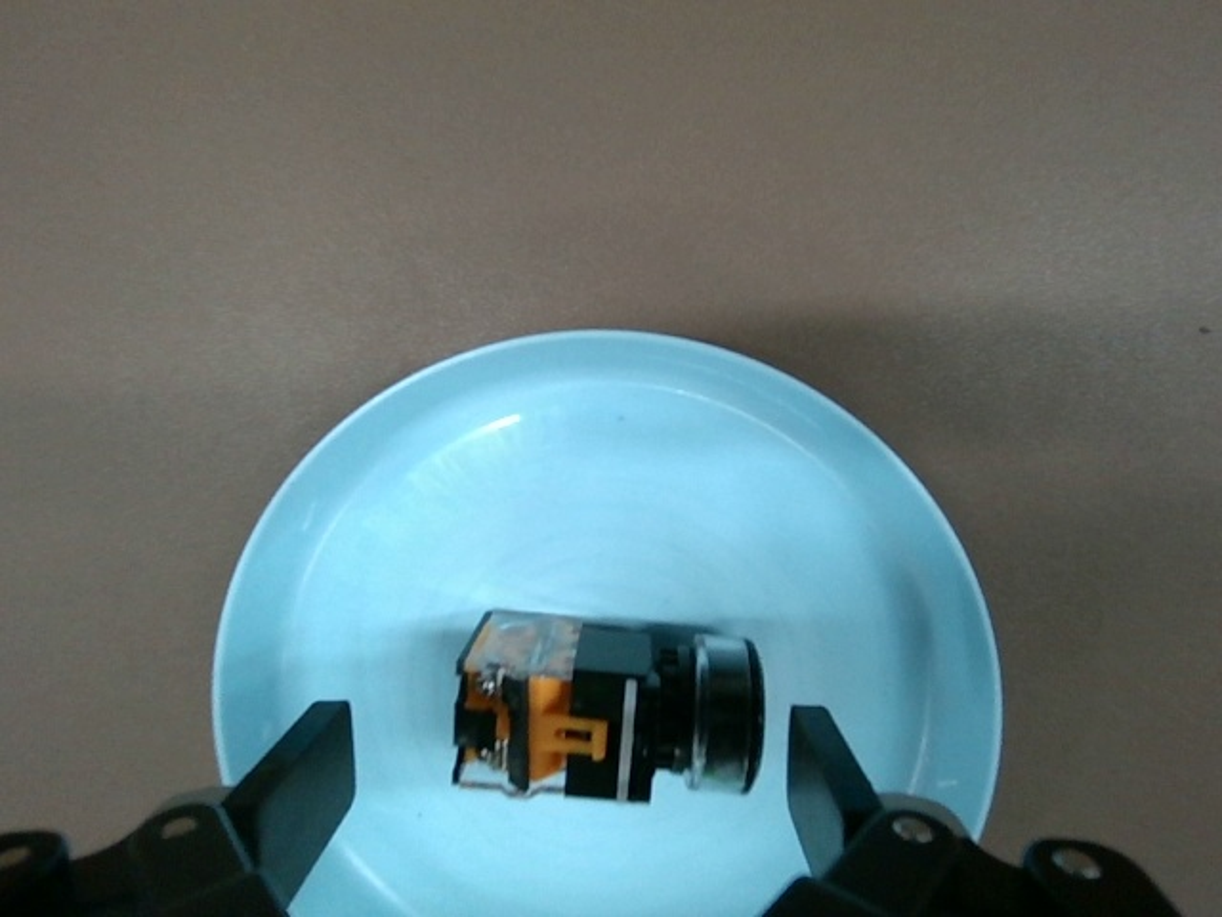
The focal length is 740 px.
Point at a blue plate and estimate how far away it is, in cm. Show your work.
Position in the image: (583, 472)
Opposite edges: (222, 623), (988, 623)
Apparent span = 988 - 222 = 766 px
Actual span ≈ 17.6 cm
Depth = focal length · actual span / apparent span = 740 · 17.6 / 766 = 17.0 cm
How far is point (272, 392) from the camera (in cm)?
18.5
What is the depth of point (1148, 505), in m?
0.18
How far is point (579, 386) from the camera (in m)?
0.17
